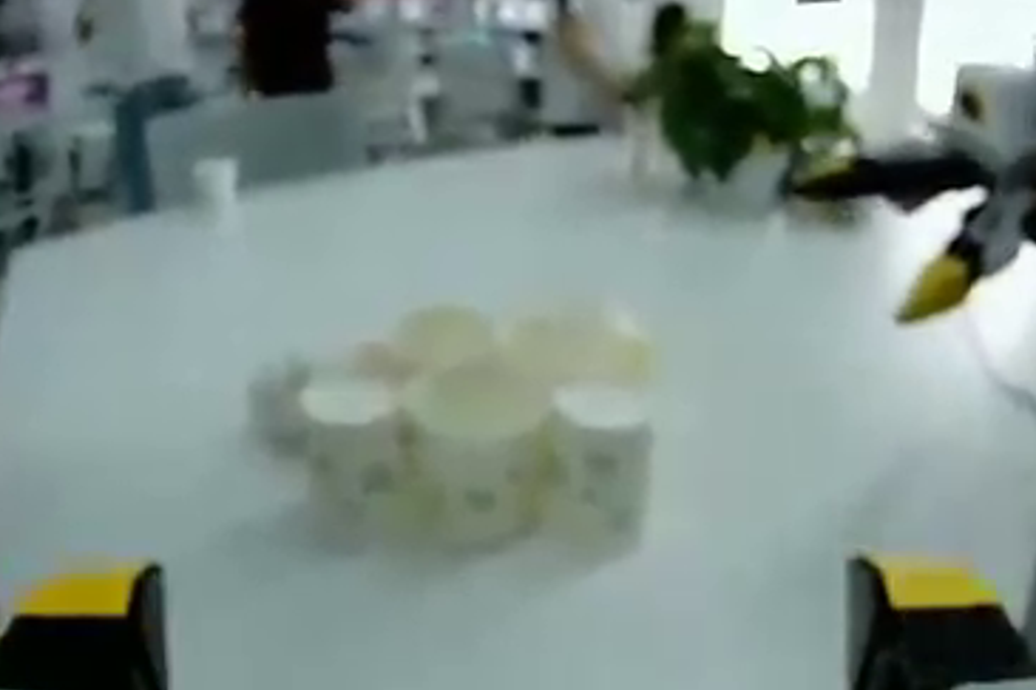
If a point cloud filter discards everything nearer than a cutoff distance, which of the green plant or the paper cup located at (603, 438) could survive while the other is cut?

The green plant.

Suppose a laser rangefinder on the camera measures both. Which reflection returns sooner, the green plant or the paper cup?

The paper cup.

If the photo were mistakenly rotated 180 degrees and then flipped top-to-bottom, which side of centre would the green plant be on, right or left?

Left.

